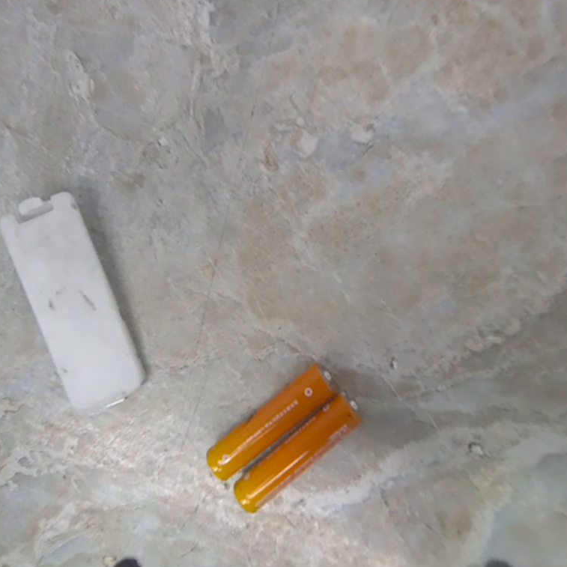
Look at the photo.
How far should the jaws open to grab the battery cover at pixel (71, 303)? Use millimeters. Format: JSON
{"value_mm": 25}
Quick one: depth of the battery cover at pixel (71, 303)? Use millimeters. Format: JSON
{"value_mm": 152}
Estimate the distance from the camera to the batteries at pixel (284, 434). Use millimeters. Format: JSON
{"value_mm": 146}
